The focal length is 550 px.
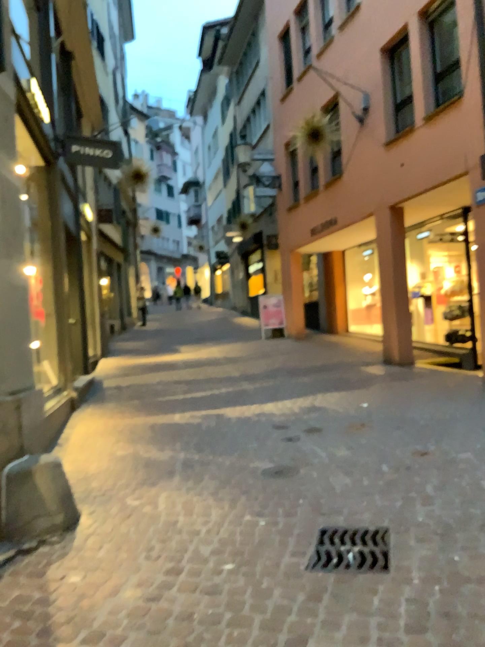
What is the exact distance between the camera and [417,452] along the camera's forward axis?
4.12 meters

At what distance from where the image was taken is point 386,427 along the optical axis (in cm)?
493

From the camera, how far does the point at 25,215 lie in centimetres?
363

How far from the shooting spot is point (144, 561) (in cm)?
267

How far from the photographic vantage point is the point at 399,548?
8.79 ft

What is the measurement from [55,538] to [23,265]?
167 cm

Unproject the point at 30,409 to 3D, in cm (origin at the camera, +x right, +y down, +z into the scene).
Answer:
(-132, 58, 341)

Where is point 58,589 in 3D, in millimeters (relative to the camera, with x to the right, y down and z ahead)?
(-828, 1230, 2467)

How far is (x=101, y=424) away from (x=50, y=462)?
1.68 m

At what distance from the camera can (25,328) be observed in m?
3.45

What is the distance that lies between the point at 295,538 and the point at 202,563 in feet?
1.73

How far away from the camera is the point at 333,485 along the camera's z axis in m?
3.59

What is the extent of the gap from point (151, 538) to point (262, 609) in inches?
35.9

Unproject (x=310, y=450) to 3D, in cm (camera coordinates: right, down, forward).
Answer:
(55, 106, 434)

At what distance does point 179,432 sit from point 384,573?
2559 millimetres

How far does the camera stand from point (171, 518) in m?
3.15

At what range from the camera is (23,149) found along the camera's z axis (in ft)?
12.7
